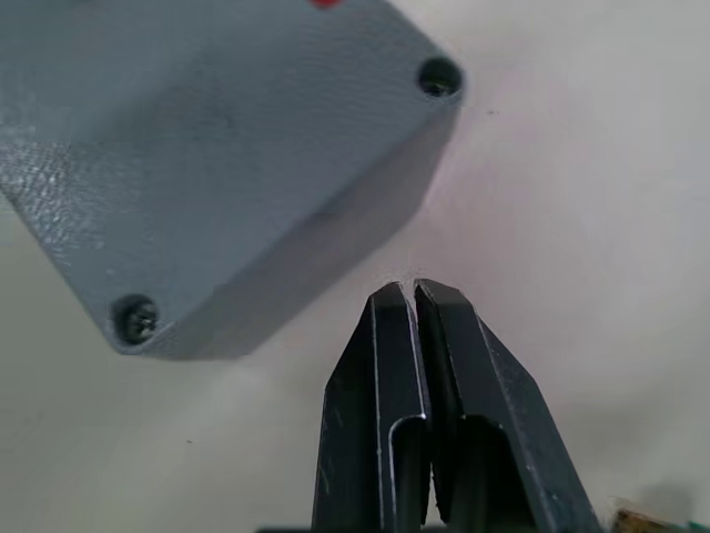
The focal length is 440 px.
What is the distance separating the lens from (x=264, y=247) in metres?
0.068

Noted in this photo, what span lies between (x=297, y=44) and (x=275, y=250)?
3.6 centimetres

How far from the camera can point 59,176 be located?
7.1 cm

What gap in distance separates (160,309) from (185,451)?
57mm

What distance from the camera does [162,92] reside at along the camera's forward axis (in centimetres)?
7.3

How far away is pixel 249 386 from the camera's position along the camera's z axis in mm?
110

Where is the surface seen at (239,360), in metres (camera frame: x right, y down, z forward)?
(-0.030, 0.025, 0.112)

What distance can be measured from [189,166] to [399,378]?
0.048 m

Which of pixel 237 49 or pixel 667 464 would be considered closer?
pixel 237 49

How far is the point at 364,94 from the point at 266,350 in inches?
2.72

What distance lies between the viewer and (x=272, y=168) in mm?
70

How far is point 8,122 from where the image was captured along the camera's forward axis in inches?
2.86

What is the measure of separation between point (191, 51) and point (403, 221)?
0.063 metres

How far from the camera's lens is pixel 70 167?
2.80 inches

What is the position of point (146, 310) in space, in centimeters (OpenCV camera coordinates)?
(-3.2, 0.7, 6.7)

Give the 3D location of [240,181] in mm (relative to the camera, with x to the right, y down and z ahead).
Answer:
(-19, -13, 70)

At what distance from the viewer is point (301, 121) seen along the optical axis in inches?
2.82

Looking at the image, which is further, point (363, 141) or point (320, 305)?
point (320, 305)

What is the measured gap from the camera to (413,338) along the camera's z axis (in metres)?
0.072

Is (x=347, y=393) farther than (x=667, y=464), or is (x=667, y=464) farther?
(x=667, y=464)
